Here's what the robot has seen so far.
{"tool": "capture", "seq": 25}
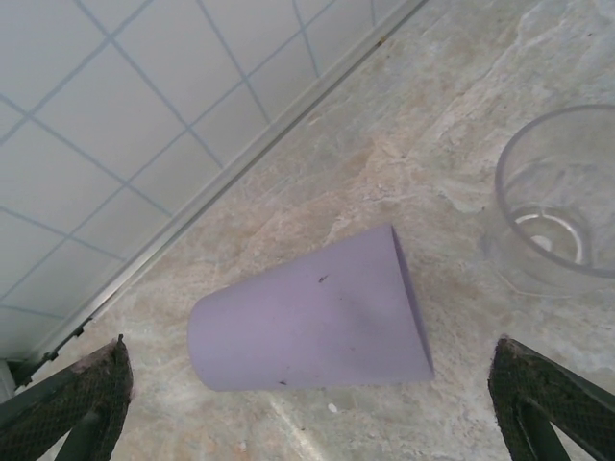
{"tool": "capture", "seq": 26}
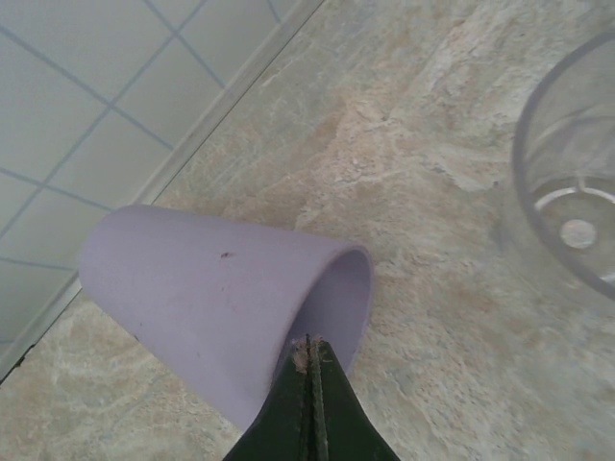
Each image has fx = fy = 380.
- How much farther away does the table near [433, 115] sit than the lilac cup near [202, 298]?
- 84 mm.
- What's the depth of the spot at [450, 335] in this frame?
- 178 mm.
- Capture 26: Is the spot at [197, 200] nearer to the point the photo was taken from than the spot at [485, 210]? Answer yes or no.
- No.
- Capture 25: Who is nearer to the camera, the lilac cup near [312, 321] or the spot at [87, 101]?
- The lilac cup near [312, 321].
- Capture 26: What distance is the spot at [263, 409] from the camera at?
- 63 mm.
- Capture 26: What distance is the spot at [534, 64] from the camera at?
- 197 mm.
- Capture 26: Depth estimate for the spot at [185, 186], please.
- 249 mm.
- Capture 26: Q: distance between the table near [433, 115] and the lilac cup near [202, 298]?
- 159 mm.
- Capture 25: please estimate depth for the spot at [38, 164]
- 255 mm.
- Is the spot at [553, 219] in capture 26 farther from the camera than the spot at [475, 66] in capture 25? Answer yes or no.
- No.
